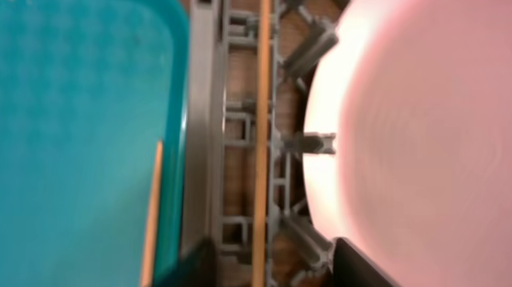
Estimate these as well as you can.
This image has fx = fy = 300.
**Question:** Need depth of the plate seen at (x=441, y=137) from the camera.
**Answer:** Seen from the camera, the plate seen at (x=441, y=137) lies at a depth of 0.215m.

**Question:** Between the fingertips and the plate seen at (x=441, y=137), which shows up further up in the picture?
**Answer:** In the picture, the plate seen at (x=441, y=137) appears further up.

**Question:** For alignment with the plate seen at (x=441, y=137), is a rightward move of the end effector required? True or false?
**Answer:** true

